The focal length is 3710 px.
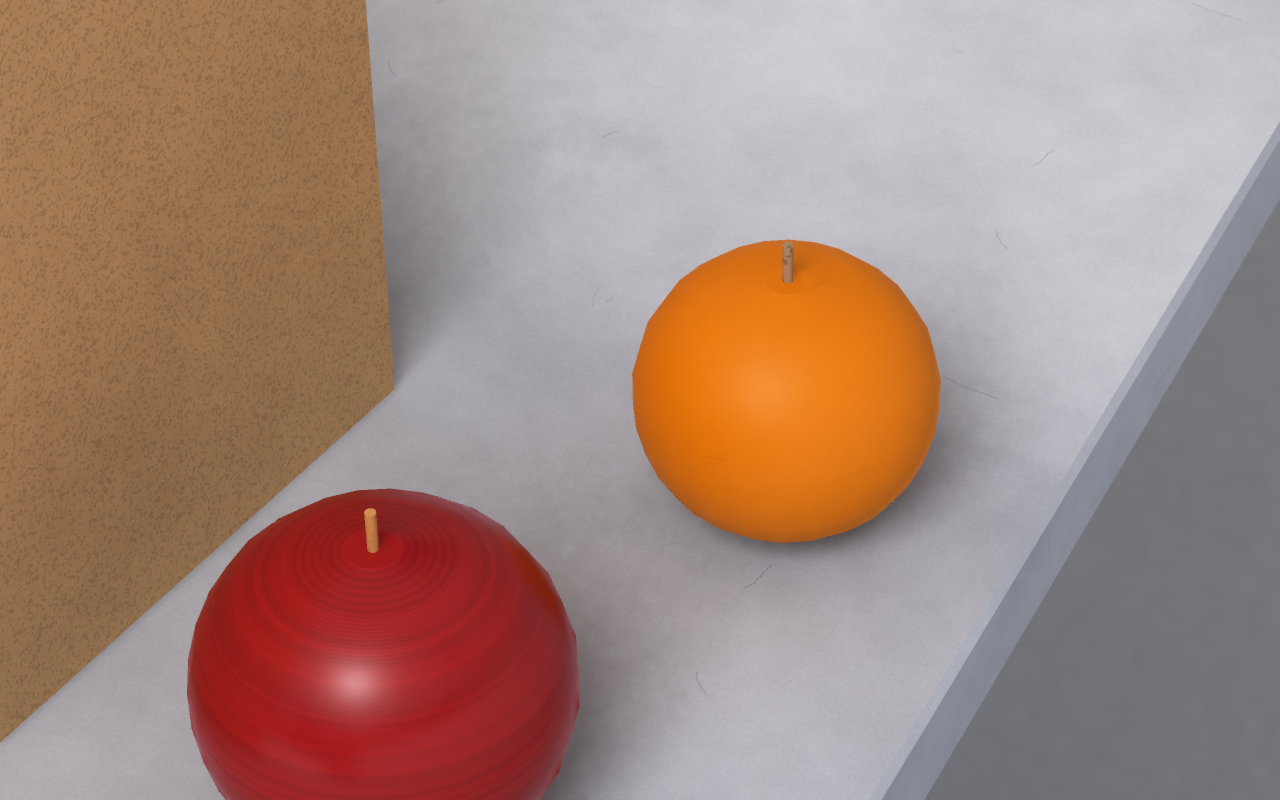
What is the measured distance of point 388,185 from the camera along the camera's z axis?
996mm

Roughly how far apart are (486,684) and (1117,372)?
23.7cm

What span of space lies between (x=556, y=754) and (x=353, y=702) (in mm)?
52

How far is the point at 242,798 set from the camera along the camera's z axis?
776 mm

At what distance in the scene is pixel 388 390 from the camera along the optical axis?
928 mm

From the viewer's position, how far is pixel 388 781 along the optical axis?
29.90 inches

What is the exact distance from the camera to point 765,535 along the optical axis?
2.839 feet

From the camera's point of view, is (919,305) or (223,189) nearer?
(223,189)

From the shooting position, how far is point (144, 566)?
86.2 cm

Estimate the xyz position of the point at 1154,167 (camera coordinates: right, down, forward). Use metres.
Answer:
(0.138, -0.062, 0.997)

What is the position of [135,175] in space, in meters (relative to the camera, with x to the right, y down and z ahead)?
(-0.109, -0.049, 0.803)

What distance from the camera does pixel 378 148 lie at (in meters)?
1.009

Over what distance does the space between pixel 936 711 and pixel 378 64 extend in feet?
0.952

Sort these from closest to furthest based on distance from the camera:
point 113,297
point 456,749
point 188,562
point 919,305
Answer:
point 456,749
point 113,297
point 188,562
point 919,305

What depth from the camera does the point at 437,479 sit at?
905mm

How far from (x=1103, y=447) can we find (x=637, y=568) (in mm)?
127

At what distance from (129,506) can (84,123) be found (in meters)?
0.106

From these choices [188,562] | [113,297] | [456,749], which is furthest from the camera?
[188,562]

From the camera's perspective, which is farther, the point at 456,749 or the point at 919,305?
the point at 919,305

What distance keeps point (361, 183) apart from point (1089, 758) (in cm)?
132.1

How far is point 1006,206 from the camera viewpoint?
0.985 m

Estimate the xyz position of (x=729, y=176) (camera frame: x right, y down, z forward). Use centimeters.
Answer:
(2.4, -6.0, 99.7)

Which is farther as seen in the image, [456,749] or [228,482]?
[228,482]
